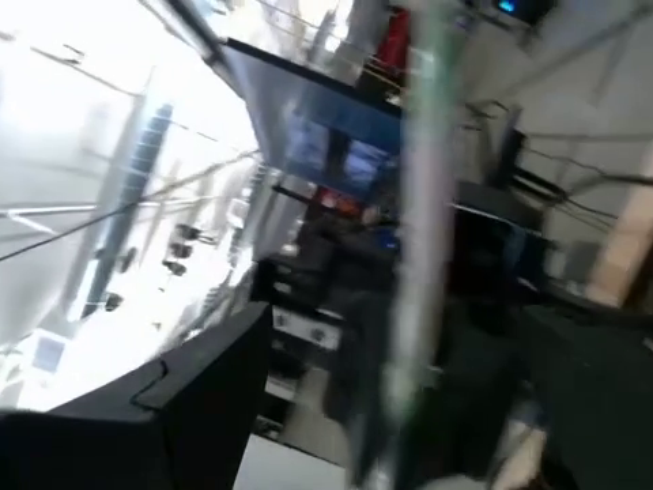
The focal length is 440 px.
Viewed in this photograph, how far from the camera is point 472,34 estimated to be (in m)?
5.507

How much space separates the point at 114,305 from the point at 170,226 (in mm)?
842

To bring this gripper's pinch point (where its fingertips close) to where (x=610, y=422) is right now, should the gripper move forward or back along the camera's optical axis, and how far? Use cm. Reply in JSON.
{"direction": "back", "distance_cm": 3.7}

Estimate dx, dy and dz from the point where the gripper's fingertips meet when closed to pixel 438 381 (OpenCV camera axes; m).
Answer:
(0.019, 0.026, 0.034)

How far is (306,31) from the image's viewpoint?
4430 mm

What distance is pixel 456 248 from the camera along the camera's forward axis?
7.96 inches

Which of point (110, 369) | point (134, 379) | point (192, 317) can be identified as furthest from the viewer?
point (192, 317)

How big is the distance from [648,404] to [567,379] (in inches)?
0.80

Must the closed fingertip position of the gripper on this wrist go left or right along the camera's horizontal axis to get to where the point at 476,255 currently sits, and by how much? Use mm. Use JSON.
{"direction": "right", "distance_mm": 52}

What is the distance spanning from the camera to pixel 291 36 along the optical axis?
14.230 ft

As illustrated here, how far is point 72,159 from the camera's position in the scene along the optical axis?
3.075m

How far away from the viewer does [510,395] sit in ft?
0.529

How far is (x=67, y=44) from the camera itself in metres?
2.628

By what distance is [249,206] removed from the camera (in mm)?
4801

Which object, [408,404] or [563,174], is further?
[563,174]

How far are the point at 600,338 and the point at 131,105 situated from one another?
3.757 m

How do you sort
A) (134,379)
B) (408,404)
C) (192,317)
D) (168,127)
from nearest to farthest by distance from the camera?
(134,379), (408,404), (168,127), (192,317)

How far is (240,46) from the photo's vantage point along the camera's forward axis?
2.465ft

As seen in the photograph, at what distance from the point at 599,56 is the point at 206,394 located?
3.494 metres

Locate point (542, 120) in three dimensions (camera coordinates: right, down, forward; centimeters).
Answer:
(162.8, -94.0, 321.8)

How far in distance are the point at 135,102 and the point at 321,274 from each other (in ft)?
11.635

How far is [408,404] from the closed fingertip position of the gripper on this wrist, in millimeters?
29

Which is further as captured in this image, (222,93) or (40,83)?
(222,93)

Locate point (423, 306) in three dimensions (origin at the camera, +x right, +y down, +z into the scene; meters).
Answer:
(0.025, 0.016, 0.110)

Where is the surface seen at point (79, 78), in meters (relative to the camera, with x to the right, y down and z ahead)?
(-1.525, -1.033, 2.829)

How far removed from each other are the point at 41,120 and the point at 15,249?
870 millimetres

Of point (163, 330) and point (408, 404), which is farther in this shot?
point (163, 330)
